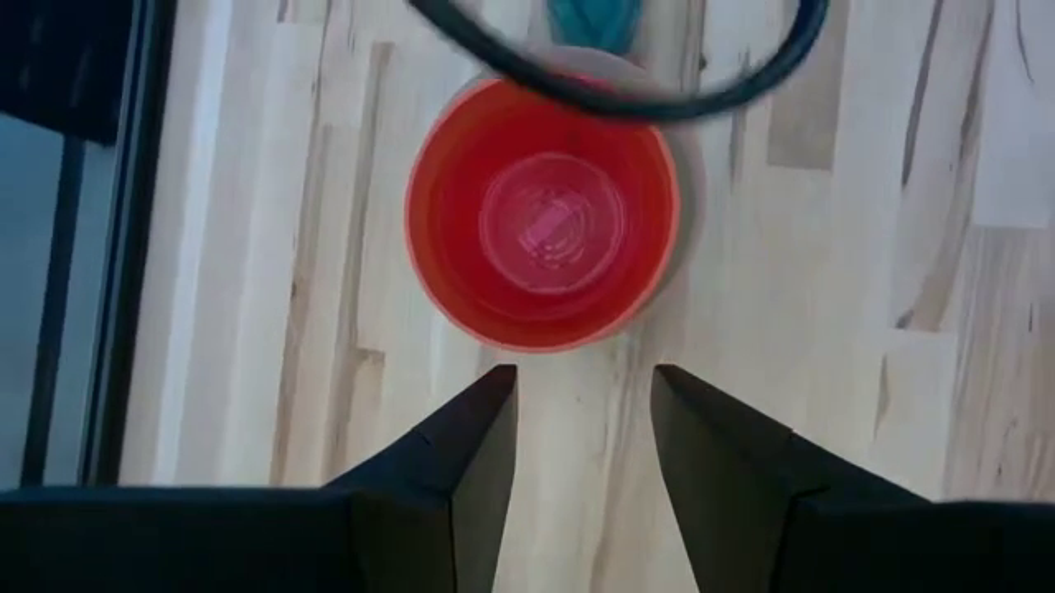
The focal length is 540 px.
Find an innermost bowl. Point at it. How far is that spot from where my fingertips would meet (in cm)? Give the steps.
Where the fingertips would meet: pixel (581, 395), depth ≈ 11.0 cm
Innermost bowl: pixel (544, 205), depth ≈ 34.3 cm
Ahead = object depth − fingertip depth = 34.3 − 11.0 = 23.3 cm
Right of the fingertips ≈ -0.2 cm
Down from the fingertips ≈ -8.2 cm
Distance = √(ahead² + right² + down²) = √(23.3² + (-0.2)² + (-8.2)²) = 24.7 cm
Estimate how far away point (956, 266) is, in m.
0.350
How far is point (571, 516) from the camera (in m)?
0.388
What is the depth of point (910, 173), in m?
0.357
